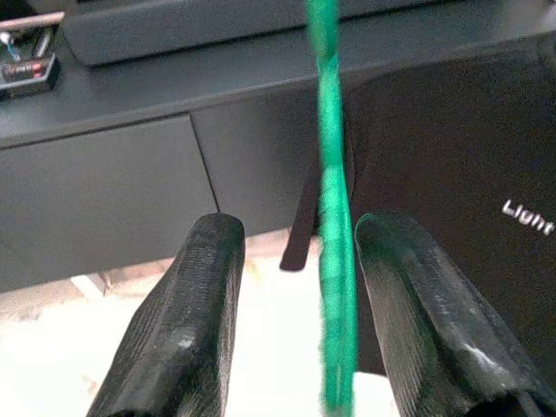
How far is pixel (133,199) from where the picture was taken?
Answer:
Pixel (133,199) sits about 63.2 cm away.
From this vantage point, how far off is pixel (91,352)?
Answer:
About 89.6 cm.
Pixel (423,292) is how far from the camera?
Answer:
Around 6.4 cm.
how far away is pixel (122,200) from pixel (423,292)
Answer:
Looks like 63.8 cm.
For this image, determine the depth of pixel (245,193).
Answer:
Maybe 68.0 cm.
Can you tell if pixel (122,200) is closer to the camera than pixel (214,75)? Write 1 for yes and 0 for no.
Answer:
0
